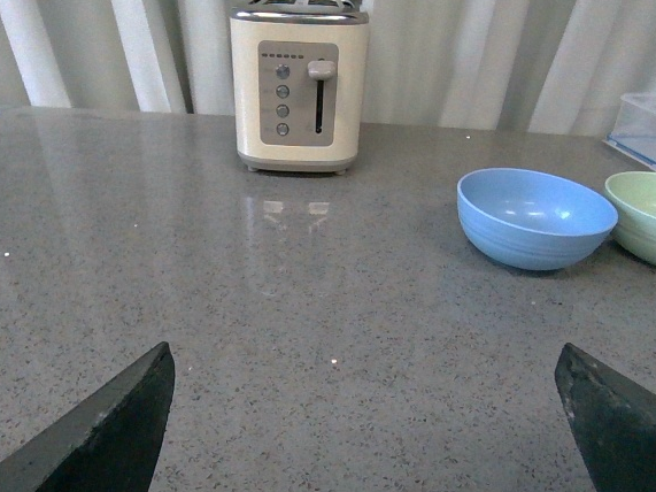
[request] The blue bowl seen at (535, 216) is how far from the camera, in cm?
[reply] about 46.7 centimeters
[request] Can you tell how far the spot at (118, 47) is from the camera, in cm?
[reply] about 73.2 centimeters
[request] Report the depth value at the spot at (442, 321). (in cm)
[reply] about 34.6 centimeters
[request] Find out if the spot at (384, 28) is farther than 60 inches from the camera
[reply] no
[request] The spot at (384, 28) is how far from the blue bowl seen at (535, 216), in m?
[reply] about 0.391 meters
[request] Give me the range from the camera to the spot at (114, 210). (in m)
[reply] about 0.472 meters
